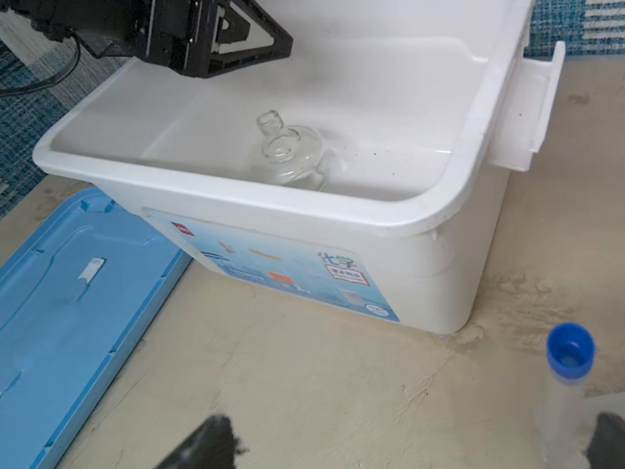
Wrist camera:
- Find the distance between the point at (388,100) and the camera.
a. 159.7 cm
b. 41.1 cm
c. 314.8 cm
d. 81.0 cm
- b
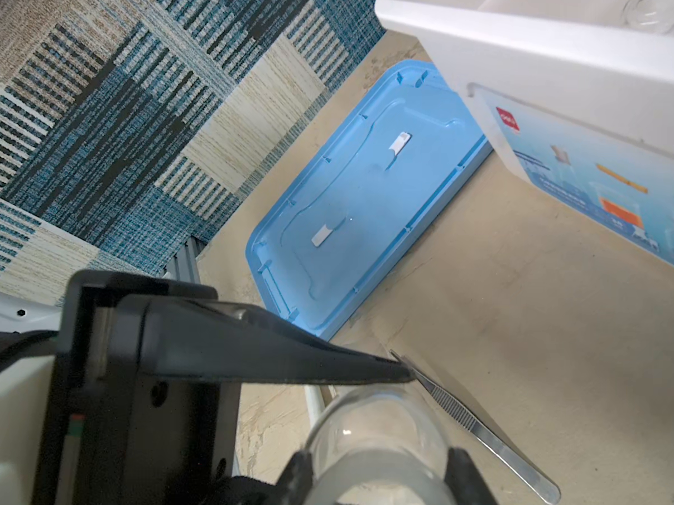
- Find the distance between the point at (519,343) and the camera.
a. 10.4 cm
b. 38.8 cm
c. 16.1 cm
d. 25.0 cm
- d
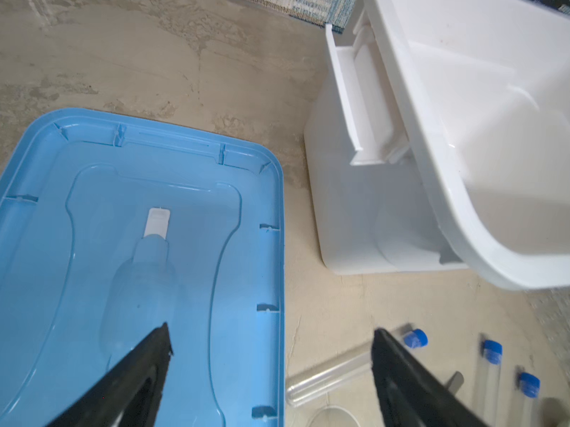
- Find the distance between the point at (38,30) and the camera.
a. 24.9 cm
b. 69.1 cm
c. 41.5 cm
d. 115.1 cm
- a
